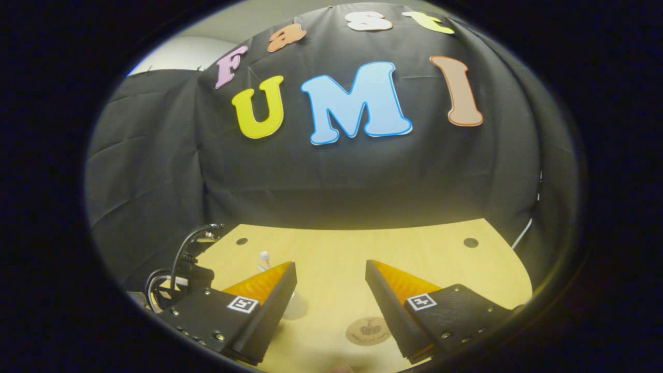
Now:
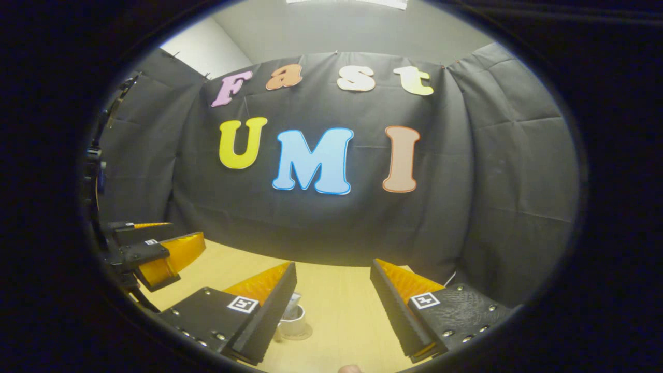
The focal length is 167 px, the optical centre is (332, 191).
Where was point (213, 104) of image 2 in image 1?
[217, 86]
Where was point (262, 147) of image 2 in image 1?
[286, 105]
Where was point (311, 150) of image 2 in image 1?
[347, 91]
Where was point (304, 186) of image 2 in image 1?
[352, 133]
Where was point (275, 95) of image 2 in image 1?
[282, 53]
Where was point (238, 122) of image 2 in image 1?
[250, 90]
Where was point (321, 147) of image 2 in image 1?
[360, 85]
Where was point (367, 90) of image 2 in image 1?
[386, 28]
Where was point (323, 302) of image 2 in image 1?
hidden
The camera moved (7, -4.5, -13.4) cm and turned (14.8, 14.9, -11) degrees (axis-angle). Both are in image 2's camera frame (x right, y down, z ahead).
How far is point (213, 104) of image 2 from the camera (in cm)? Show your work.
In image 1: (217, 86)
Lens distortion: too large to triangulate
Estimated depth: about 75.8 cm
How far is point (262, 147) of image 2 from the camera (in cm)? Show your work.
In image 1: (286, 105)
Lens distortion: too large to triangulate
Estimated depth: about 75.1 cm
